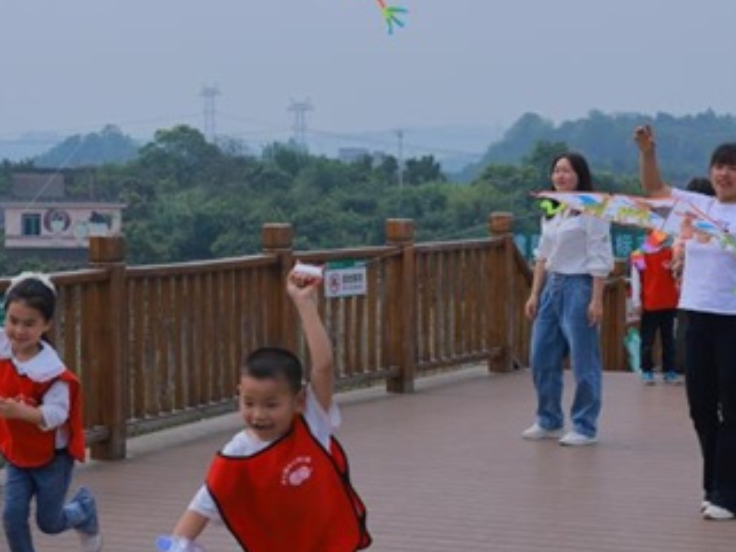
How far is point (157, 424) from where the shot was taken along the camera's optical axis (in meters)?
11.6

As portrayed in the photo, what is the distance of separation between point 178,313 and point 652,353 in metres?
5.14

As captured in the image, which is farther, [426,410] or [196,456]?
[426,410]

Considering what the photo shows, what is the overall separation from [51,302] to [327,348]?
2.42m

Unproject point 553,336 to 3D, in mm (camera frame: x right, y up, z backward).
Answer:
(1104, -363, -11913)

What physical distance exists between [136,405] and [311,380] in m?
6.07

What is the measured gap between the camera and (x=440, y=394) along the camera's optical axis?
14.6m

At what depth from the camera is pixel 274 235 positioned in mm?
12622

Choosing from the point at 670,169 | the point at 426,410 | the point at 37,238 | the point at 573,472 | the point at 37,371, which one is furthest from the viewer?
the point at 670,169

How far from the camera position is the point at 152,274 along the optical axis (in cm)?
1128

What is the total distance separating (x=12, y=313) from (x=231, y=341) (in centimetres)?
485

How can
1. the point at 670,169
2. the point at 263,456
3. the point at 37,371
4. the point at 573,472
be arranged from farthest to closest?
the point at 670,169 → the point at 573,472 → the point at 37,371 → the point at 263,456

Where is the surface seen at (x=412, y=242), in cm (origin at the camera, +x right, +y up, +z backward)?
(33, 24, -1459)

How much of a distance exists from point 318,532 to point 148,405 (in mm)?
6249

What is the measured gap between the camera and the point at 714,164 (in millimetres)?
8888

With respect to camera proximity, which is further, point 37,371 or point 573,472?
point 573,472

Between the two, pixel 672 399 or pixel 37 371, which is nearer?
pixel 37 371

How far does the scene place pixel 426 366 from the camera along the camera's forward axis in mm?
14990

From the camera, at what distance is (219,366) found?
12271 mm

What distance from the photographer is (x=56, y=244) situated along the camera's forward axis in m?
16.1

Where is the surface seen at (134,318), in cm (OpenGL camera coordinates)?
(-132, -24, -1126)

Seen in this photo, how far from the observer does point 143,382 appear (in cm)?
1145

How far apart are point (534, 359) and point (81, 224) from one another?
5.25 metres
